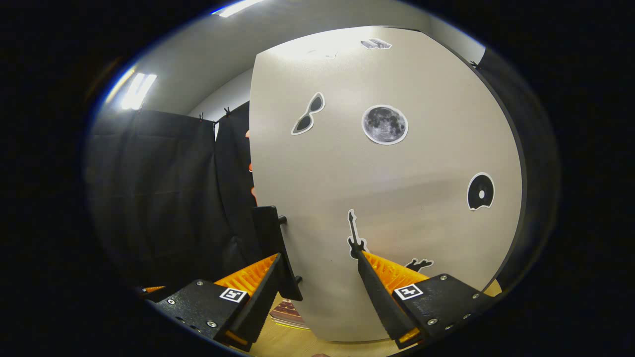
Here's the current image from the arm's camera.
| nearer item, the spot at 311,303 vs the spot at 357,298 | The spot at 357,298. |
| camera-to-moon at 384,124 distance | 13.1 centimetres. |
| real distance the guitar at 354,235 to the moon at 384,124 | 12.4 centimetres. |
